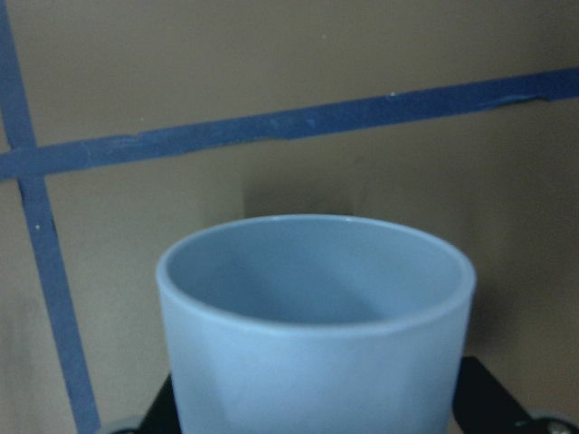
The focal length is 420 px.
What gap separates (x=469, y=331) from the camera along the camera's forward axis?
0.515ft

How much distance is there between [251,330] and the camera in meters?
0.091

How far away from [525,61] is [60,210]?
171 mm

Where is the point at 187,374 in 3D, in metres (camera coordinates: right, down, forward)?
(-0.026, 0.040, 0.107)

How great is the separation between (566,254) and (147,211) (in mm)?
153

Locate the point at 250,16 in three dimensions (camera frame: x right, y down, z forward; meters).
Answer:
(-0.014, -0.068, 0.141)

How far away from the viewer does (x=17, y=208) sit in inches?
5.97

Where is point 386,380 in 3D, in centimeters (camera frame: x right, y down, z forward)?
(2.2, 3.7, 9.6)

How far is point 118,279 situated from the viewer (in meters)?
0.156

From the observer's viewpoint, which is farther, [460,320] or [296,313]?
[296,313]

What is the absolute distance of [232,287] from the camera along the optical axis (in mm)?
141

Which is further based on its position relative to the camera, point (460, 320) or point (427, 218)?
point (427, 218)

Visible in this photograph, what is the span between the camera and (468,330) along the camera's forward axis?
0.515 ft

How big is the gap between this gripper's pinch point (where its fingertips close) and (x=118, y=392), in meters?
0.080

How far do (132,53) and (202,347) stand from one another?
0.102 metres

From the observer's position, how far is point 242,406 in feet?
0.309

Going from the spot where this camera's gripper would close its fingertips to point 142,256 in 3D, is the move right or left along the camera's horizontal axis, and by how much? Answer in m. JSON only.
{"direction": "left", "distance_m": 0.067}

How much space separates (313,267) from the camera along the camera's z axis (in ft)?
0.473

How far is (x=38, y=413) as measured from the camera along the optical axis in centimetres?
16.5

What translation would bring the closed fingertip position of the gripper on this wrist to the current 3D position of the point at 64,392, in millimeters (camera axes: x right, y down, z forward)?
(-100, 10, 3)

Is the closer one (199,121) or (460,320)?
(460,320)

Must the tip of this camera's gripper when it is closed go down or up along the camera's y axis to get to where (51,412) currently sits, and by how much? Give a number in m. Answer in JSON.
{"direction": "down", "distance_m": 0.019}

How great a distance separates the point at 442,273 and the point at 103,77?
13.4 cm

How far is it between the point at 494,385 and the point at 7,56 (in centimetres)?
19.0

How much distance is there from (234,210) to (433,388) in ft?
0.280
